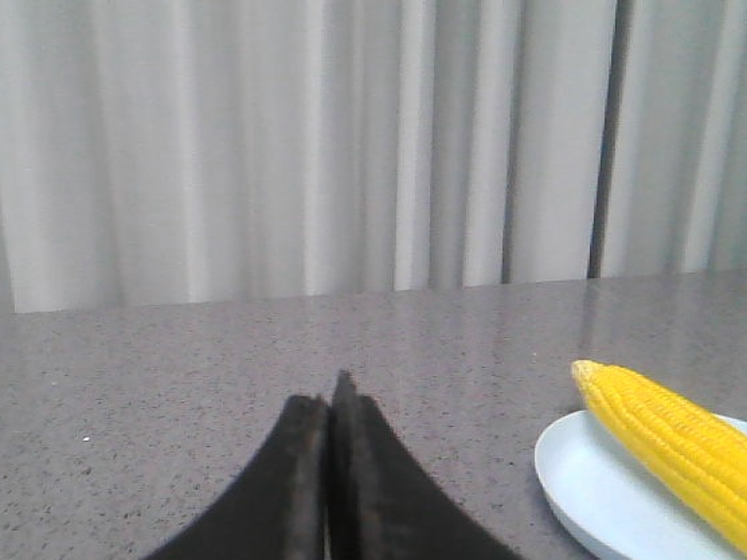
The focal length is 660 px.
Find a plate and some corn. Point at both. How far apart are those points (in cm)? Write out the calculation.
Plate: pixel (602, 497), depth ≈ 38.9 cm
Corn: pixel (683, 435), depth ≈ 36.9 cm
Offset in the image plane ≈ 5.5 cm
Depth offset = 38.9 − 36.9 = 2.0 cm
Distance = √(offset in the image plane² + depth offset²) = √(5.5² + 2.0²) = 5.9 cm
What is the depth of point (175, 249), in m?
0.722
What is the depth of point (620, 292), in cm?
75.9
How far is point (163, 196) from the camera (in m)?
0.704
